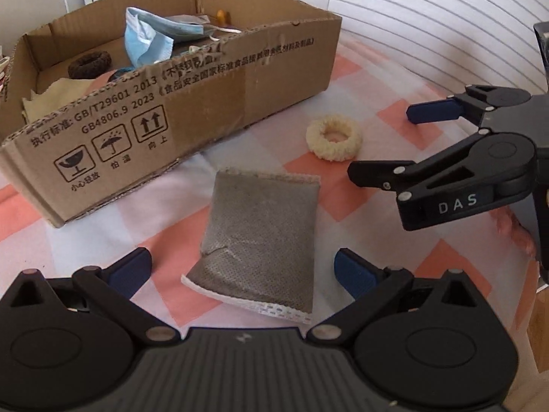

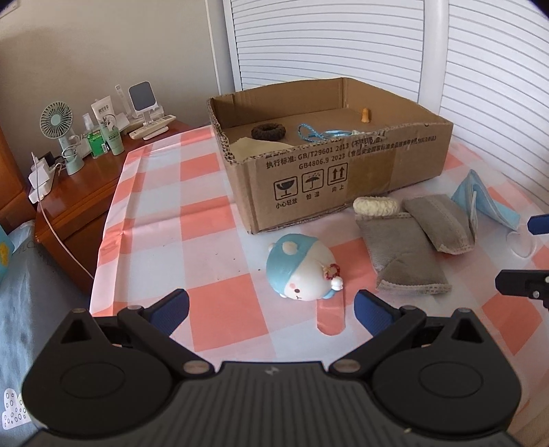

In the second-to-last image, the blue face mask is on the left.
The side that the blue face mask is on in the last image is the right.
